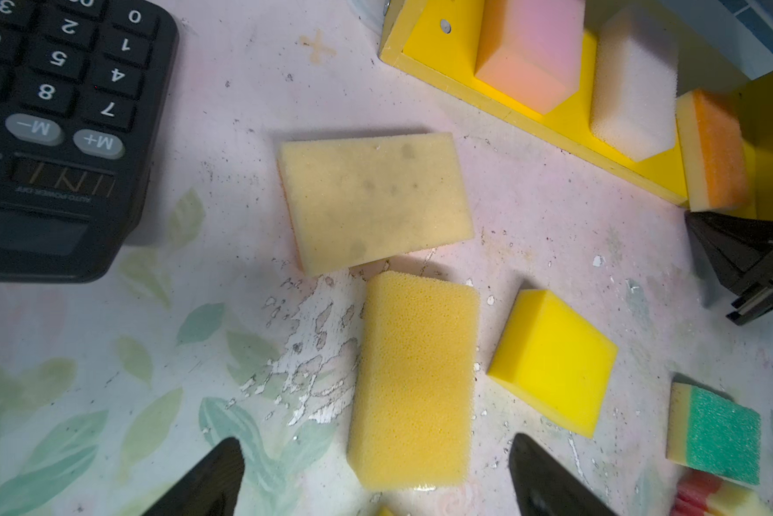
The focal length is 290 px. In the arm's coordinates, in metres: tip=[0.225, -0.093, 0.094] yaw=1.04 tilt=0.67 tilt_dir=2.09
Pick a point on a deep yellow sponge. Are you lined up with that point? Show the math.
Deep yellow sponge: pixel (414, 386)
Where the gripper would land, going straight down: (315, 385)
Error right in the picture ≈ 0.052 m
Error up in the picture ≈ 0.000 m
Picture right, in the arm's axes = (cos(yaw), sin(yaw)) = (cos(1.04), sin(1.04)) = (0.506, 0.862)
Picture up, in the arm's axes = (-sin(yaw), cos(yaw)) = (-0.862, 0.506)
Move = error right * picture right + error up * picture up = 0.052 * (0.506, 0.862) + 0.000 * (-0.862, 0.506) = (0.026, 0.045) m
Target = tip + move = (0.225, -0.093) + (0.026, 0.045) = (0.251, -0.048) m
Length of the move = sqrt(0.026^2 + 0.045^2) = 0.052 m
Lined up (within 0.02 m)? 0.052 >= 0.02, so no
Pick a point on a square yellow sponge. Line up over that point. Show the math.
Square yellow sponge: pixel (553, 360)
Where the gripper would land, going straight down: (315, 385)
Error right in the picture ≈ 0.163 m
Error up in the picture ≈ 0.007 m
Picture right, in the arm's axes = (cos(yaw), sin(yaw)) = (cos(1.04), sin(1.04)) = (0.506, 0.862)
Picture up, in the arm's axes = (-sin(yaw), cos(yaw)) = (-0.862, 0.506)
Move = error right * picture right + error up * picture up = 0.163 * (0.506, 0.862) + 0.007 * (-0.862, 0.506) = (0.076, 0.144) m
Target = tip + move = (0.225, -0.093) + (0.076, 0.144) = (0.301, 0.051) m
Length of the move = sqrt(0.076^2 + 0.144^2) = 0.163 m
Lined up before moving (within 0.02 m)? 0.163 >= 0.02, so no
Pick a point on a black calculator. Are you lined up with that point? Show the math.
Black calculator: pixel (69, 57)
Where the gripper would land, going straight down: (315, 385)
Error right in the picture ≈ -0.115 m
Error up in the picture ≈ 0.148 m
Picture right, in the arm's axes = (cos(yaw), sin(yaw)) = (cos(1.04), sin(1.04)) = (0.506, 0.862)
Picture up, in the arm's axes = (-sin(yaw), cos(yaw)) = (-0.862, 0.506)
Move = error right * picture right + error up * picture up = -0.115 * (0.506, 0.862) + 0.148 * (-0.862, 0.506) = (-0.186, -0.024) m
Target = tip + move = (0.225, -0.093) + (-0.186, -0.024) = (0.039, -0.117) m
Length of the move = sqrt((-0.186)^2 + (-0.024)^2) = 0.188 m
Lined up (within 0.02 m)? 0.188 >= 0.02, so no
